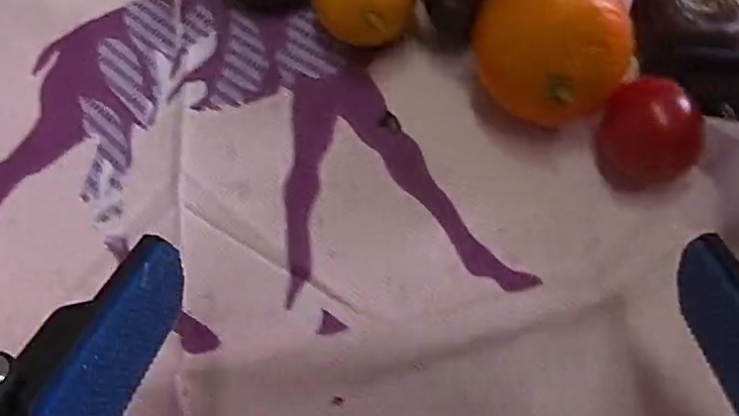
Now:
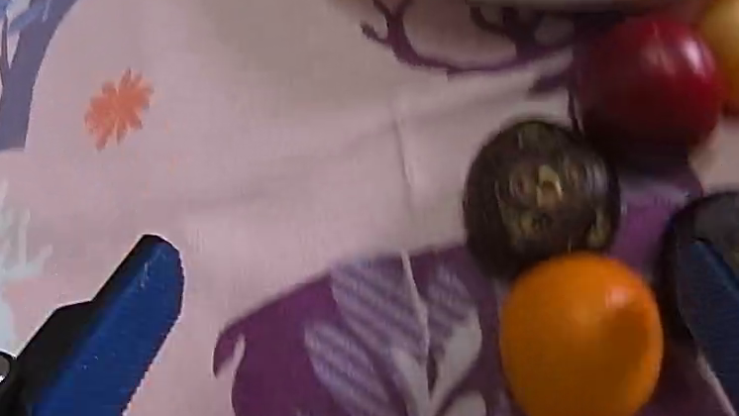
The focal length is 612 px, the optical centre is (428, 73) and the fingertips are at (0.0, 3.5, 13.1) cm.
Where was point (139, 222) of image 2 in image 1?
out of view
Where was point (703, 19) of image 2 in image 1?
out of view
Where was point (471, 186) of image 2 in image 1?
out of view
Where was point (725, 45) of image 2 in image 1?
out of view
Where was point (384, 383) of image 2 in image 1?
[142, 73]
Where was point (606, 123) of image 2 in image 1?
out of view
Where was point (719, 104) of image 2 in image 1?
out of view
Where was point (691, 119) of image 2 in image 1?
out of view
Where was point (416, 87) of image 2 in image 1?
out of view
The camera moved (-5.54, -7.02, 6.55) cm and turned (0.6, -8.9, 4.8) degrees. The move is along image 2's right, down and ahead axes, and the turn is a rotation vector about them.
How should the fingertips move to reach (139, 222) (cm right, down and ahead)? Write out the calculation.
In image 1: out of view, so can't triangulate
Depth by eye ≈ 17.9 cm
Right of the camera ≈ -9.4 cm
Down from the camera ≈ 4.8 cm
From the fingertips = (right, down, depth) − fingertips = (-9.4, 4.8, 17.9) − (0.0, 3.5, 13.1) = (-9.4, 1.3, 4.8) cm
Between the fingers? no
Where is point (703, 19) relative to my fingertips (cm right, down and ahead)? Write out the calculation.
In image 1: out of view, so can't triangulate
Depth by eye ≈ 16.3 cm
Right of the camera ≈ 7.9 cm
Down from the camera ≈ -1.6 cm
From the fingertips = (right, down, depth) − fingertips = (7.9, -1.6, 16.3) − (0.0, 3.5, 13.1) = (7.9, -5.1, 3.2) cm
Between the fingers? no
